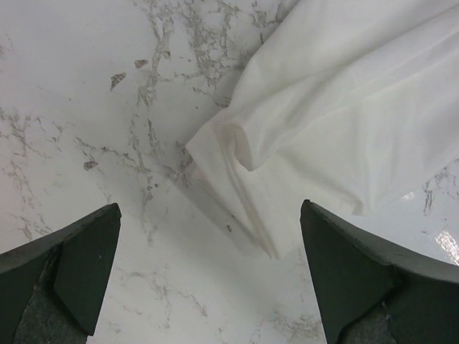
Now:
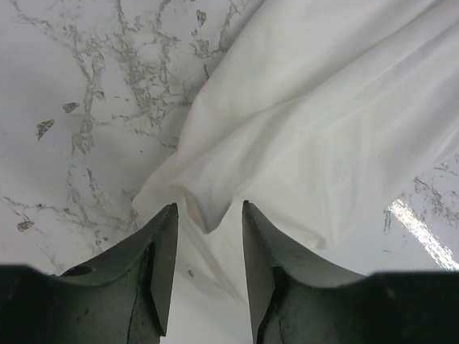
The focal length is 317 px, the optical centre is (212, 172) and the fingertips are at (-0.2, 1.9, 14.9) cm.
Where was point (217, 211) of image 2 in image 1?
[263, 151]
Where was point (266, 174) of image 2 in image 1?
[310, 131]
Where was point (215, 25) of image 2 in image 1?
out of view
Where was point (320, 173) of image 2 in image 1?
[362, 139]
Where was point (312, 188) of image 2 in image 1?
[353, 152]
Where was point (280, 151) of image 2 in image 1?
[325, 108]
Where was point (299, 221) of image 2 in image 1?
[338, 181]
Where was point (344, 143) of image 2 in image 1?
[387, 112]
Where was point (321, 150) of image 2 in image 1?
[365, 117]
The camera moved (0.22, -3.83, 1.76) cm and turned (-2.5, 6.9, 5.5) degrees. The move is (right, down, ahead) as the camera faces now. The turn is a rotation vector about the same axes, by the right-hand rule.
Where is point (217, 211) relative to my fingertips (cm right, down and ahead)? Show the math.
Match in image 1: (263, 151)
Lens distortion: small
Corrected for the turn = (263, 151) rotated by (2.5, -6.9, -5.5) degrees = (222, 134)
Shift in y = 134 - 211 = -77 px
Pixels from centre = 134 - 172 = -38 px
Depth = (focal length × move down - pixels from centre × move ahead) / shift = (317 × (-3.83) - (-38) × 1.76) / (-77) = (-1214.11 - (-66.88)) / (-77) = -1147.23 / (-77) = 14.9 cm
Right of the camera = (x - centre x) × depth / focal length = (217 - 212) × 14.9 / 317 = 0.2 cm
Down from the camera = (y - centre y) × depth / focal length = (211 - 172) × 14.9 / 317 = 1.8 cm
From the fingertips = (right, down, depth) - fingertips = (0.2, 1.8, 14.9) - (-0.2, 1.9, 14.9) = (0.4, -0.1, 0.0) cm
Between the fingers? yes
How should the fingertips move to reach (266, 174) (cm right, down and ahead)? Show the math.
Match in image 1: (310, 131)
Lens distortion: small
Corrected for the turn = (310, 131) rotated by (2.5, -6.9, -5.5) degrees = (265, 111)
Shift in y = 111 - 174 = -63 px
Pixels from centre = 111 - 172 = -61 px
Depth = (focal length × move down - pixels from centre × move ahead) / shift = (317 × (-3.83) - (-61) × 1.76) / (-63) = (-1214.11 - (-107.36)) / (-63) = -1106.75 / (-63) = 17.6 cm
Right of the camera = (x - centre x) × depth / focal length = (266 - 212) × 17.6 / 317 = 3.0 cm
Down from the camera = (y - centre y) × depth / focal length = (174 - 172) × 17.6 / 317 = 0.1 cm
From the fingertips = (right, down, depth) - fingertips = (3.0, 0.1, 17.6) - (-0.2, 1.9, 14.9) = (3.2, -1.8, 2.7) cm
Between the fingers? no
